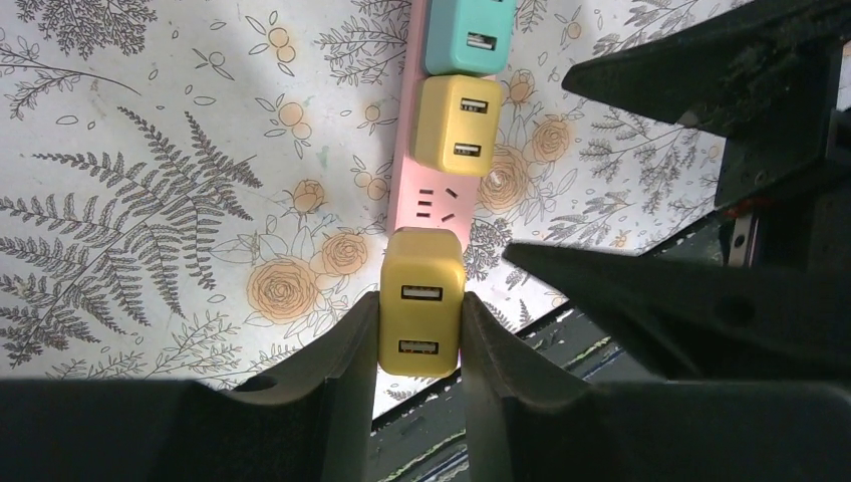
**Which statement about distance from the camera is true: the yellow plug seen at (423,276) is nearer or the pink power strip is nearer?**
The yellow plug is nearer

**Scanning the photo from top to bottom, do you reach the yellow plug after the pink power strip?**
Yes

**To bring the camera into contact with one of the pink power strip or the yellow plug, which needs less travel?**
The yellow plug

